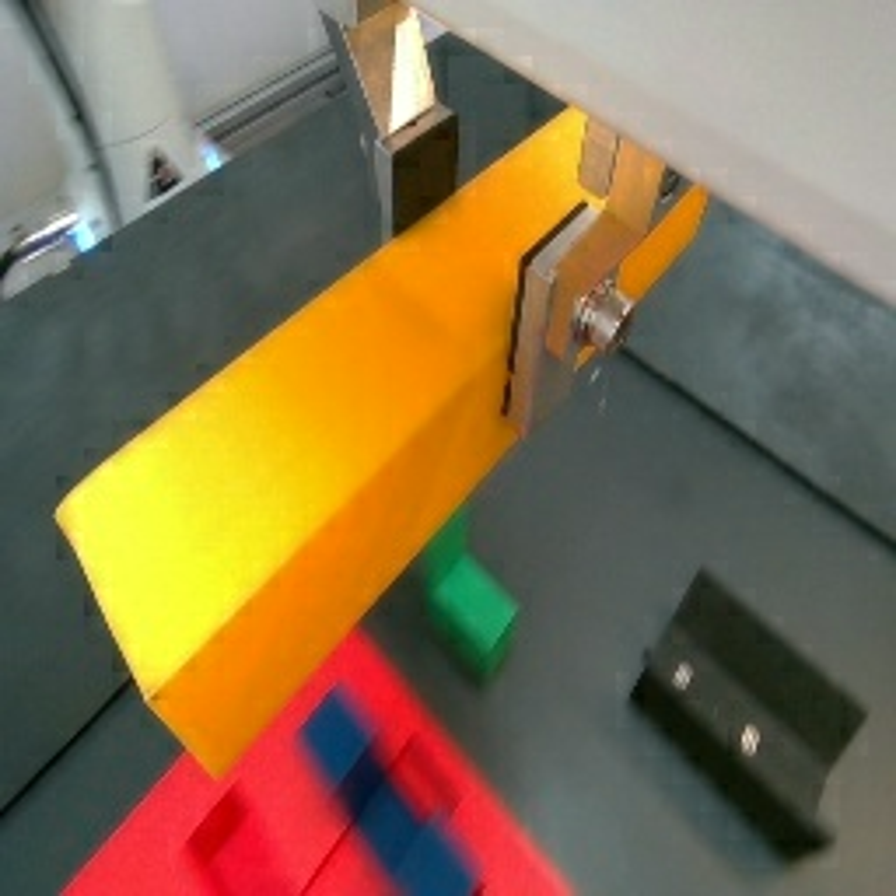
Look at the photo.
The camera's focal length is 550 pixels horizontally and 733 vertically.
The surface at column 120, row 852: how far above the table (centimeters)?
5.5 cm
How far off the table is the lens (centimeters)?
39.1 cm
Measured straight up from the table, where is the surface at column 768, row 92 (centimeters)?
36.7 cm
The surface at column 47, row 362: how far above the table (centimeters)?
14.0 cm
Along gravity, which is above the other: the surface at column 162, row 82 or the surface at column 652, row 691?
The surface at column 162, row 82
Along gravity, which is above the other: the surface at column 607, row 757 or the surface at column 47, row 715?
The surface at column 47, row 715
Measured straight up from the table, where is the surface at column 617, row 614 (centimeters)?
0.0 cm
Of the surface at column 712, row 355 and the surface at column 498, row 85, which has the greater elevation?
The surface at column 498, row 85
